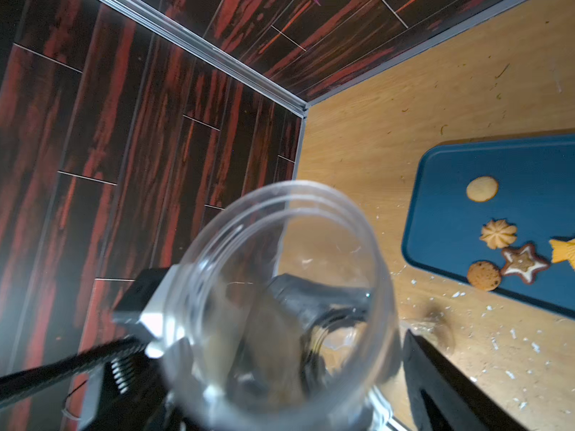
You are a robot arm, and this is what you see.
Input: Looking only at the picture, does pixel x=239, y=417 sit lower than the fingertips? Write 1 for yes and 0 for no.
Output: 1.
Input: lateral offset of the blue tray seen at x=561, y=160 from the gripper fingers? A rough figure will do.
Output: 361 mm right.
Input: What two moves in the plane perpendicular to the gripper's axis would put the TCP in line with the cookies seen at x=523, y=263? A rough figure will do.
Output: 309 mm right, 116 mm down.
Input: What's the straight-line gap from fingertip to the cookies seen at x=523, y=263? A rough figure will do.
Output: 389 mm.
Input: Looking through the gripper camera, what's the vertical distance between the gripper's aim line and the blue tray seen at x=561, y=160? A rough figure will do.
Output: 2 mm up.
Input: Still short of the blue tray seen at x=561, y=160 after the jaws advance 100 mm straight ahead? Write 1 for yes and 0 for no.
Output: 1
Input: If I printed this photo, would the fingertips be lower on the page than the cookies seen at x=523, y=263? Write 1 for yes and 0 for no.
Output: 1.
